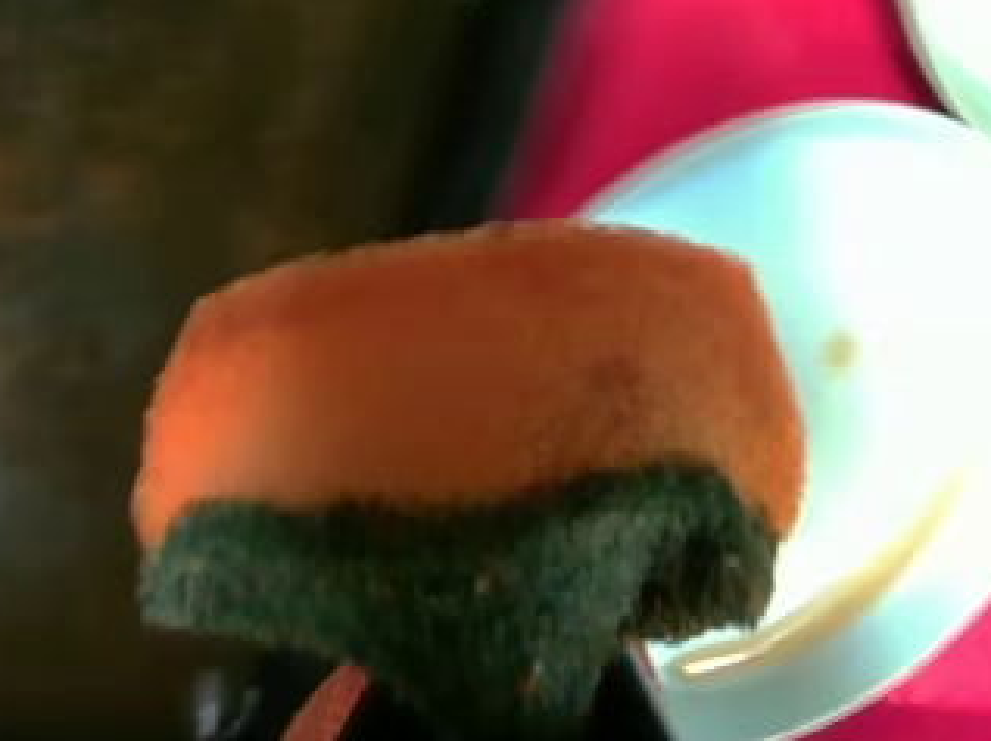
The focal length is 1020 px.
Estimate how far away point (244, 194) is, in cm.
21.0
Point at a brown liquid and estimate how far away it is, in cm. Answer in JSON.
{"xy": [821, 611], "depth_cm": 30.2}
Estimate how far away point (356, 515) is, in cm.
6.7
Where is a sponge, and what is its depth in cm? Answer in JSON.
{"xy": [469, 487], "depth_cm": 6.7}
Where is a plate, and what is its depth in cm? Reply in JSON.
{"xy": [899, 231], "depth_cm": 26.2}
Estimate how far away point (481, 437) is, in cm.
6.8
